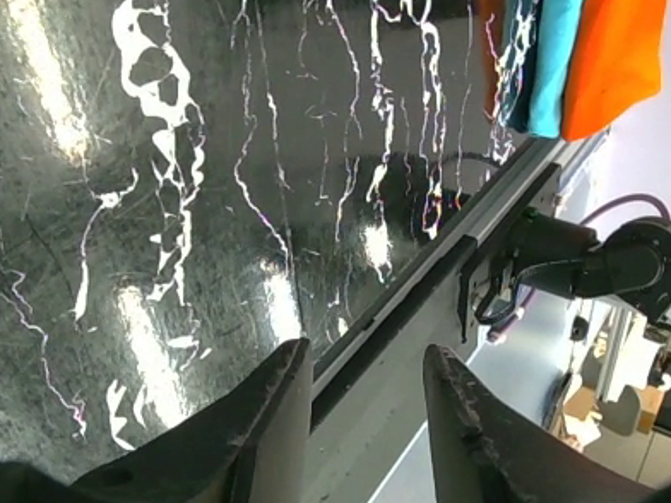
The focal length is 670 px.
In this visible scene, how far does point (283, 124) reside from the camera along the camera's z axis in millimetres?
275

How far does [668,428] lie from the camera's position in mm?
3203

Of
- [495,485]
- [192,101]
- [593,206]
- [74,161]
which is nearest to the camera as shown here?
[495,485]

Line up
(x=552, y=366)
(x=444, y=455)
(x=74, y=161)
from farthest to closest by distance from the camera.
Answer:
1. (x=552, y=366)
2. (x=74, y=161)
3. (x=444, y=455)

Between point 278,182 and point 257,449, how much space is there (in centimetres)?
20.6

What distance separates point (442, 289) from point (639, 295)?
155 mm

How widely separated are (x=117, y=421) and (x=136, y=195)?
8.4 cm

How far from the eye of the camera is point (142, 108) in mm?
215

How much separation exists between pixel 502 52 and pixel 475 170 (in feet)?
0.27

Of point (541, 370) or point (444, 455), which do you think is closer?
point (444, 455)

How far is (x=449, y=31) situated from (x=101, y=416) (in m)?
0.27

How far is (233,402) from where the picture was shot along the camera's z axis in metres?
0.10

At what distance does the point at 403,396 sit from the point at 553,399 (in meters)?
0.60

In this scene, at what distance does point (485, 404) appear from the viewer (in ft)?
0.33

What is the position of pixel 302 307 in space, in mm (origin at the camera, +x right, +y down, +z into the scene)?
(-16, 27, 327)

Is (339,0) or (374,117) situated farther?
(374,117)

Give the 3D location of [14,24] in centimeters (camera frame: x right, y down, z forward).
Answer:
(-8.1, -5.7, 17.4)

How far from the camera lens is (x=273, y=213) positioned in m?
0.29

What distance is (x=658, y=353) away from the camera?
1.46 meters

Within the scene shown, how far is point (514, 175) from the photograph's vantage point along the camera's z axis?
1.797ft

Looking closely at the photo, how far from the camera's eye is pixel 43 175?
19.2cm

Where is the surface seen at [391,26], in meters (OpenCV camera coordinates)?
(0.027, -0.108, 0.321)

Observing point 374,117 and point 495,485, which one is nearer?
point 495,485
